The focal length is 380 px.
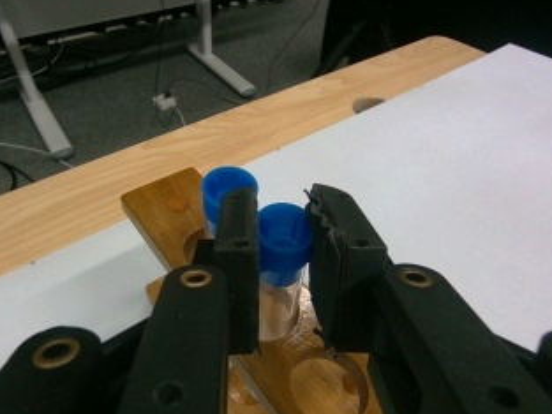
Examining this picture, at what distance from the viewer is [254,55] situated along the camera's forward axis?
1.826 meters

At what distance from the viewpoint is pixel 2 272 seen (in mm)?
239

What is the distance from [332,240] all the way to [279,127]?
1.018 feet

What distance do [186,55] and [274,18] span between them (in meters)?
0.672

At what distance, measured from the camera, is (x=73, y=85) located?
1519mm

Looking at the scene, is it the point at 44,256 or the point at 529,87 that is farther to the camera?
the point at 529,87

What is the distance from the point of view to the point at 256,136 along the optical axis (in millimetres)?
368

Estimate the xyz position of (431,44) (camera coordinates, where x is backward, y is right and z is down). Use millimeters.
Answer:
(-551, 216, -228)

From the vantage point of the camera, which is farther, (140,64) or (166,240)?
(140,64)

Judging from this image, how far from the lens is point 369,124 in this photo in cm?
36.3

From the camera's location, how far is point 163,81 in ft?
5.216

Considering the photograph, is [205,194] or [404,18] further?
[404,18]

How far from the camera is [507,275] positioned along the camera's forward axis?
0.839 feet

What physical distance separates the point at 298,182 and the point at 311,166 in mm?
23

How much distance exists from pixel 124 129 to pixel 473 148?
4.095ft

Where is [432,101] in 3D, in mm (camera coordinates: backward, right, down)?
(-404, 160, -109)

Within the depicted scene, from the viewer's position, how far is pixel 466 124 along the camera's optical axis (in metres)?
0.379

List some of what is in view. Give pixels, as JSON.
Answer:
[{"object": "blue-capped tube", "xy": [283, 247]}]
